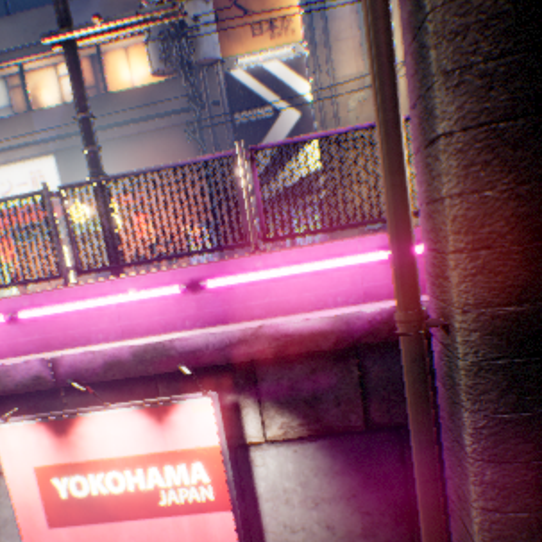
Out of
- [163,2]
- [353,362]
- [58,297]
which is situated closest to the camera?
[353,362]

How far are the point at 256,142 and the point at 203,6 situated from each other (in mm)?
4473

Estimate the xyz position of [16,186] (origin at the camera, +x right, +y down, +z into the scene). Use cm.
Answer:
(-917, -288, 2085)

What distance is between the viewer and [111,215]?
26.5 ft

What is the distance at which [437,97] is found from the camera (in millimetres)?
4303

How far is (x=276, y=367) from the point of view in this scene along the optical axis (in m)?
6.62

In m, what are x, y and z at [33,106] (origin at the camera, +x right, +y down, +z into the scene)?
(-8.31, -5.52, 20.66)

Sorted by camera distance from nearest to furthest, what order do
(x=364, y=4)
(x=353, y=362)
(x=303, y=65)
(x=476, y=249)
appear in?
(x=476, y=249) → (x=364, y=4) → (x=353, y=362) → (x=303, y=65)

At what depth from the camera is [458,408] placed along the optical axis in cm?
456

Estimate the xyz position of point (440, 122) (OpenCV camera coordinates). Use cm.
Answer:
(116, -98, 430)

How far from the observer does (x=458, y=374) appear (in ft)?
14.6

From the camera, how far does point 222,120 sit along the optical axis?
20.0m

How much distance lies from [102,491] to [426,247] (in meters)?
4.37

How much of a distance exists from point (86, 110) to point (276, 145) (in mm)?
2682

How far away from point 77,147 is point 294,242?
832 cm

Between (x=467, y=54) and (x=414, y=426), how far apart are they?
9.05 ft

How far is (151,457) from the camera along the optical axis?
6.12 m

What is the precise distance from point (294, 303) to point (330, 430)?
1.57 metres

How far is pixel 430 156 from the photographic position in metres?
4.66

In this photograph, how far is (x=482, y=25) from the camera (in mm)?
4102

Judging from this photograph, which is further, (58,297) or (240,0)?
(240,0)

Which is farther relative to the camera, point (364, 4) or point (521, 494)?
point (364, 4)

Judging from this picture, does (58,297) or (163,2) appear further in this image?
(163,2)
